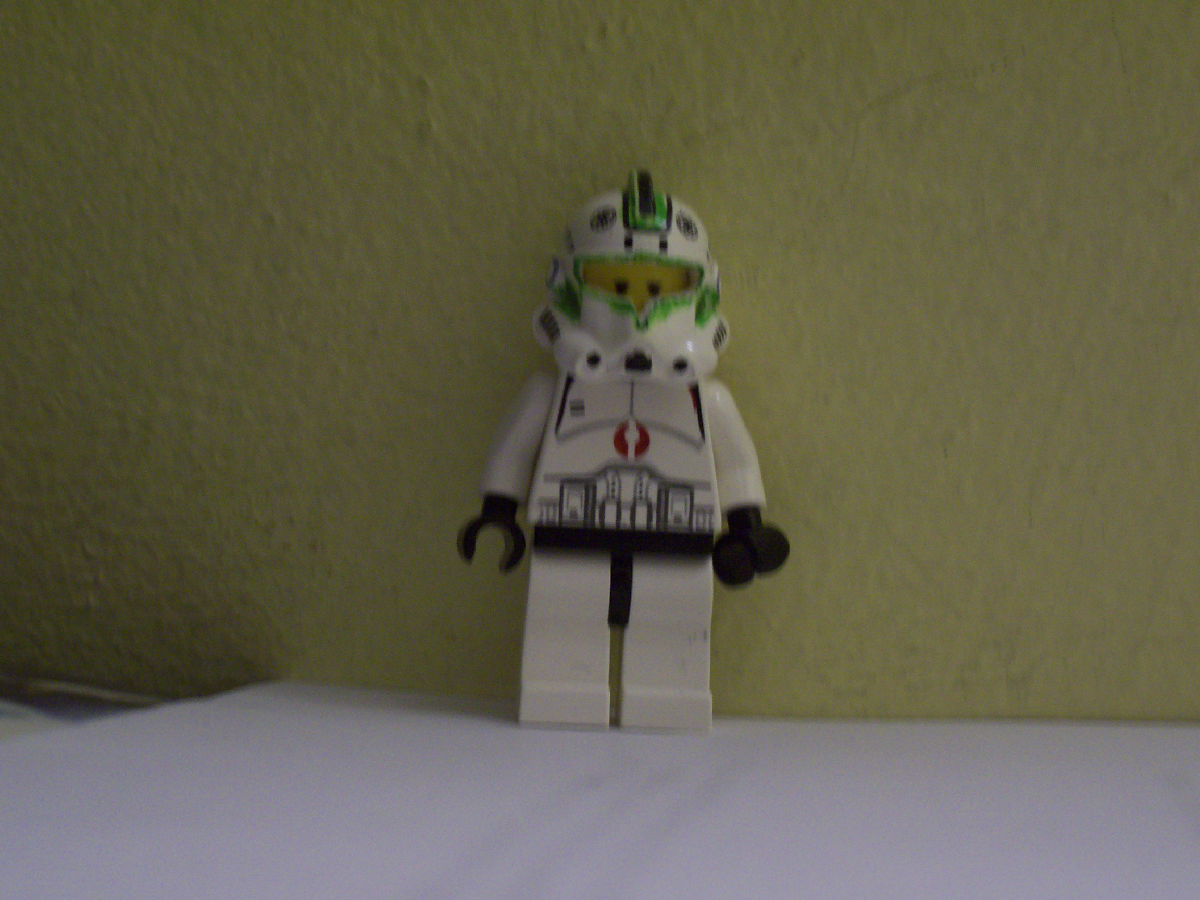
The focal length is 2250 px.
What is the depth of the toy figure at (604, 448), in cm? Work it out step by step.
Edge pixels: (698, 217), (526, 722)
True size ≈ 4.5 cm
Size in pixels = √((698 − 526)² + (722 − 217)²) = 533 px
Distance = focal length × true size / size in pixels = 2250 × 4.5 / 533 = 19.0 cm
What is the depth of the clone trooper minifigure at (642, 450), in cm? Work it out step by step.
Edge pixels: (696, 215), (523, 722)
True size ≈ 4.5 cm
Size in pixels = √((696 − 523)² + (722 − 215)²) = 536 px
Distance = focal length × true size / size in pixels = 2250 × 4.5 / 536 = 18.9 cm
